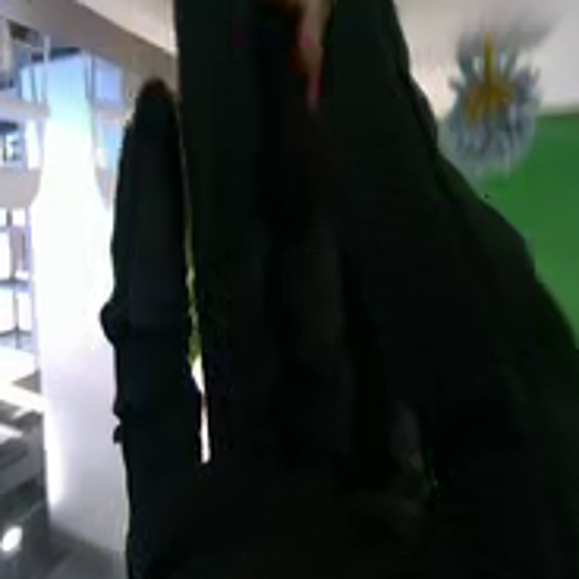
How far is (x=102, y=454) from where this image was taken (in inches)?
112.63

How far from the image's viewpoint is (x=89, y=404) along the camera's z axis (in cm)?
285.9

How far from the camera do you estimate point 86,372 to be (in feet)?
9.308

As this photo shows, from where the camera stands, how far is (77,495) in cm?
300.6

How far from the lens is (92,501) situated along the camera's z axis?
2.951 meters

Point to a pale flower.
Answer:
(479, 133)
